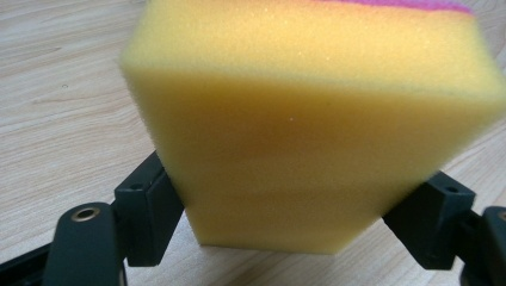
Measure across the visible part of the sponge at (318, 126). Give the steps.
True size ≈ 5.8 cm
Edge pixels: (147, 126), (488, 126)
Apparent size = 488 − 147 = 341 px
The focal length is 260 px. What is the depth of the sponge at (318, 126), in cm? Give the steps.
Depth = focal length × true size ÷ apparent size = 260 × 5.8 ÷ 341 = 4.4 cm
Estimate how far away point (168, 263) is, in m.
0.124
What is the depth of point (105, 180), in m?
0.147
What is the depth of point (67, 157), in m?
0.154
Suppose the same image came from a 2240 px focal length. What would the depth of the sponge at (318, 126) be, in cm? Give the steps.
Depth = focal length × true size ÷ apparent size = 2240 × 5.8 ÷ 341 = 38.1 cm
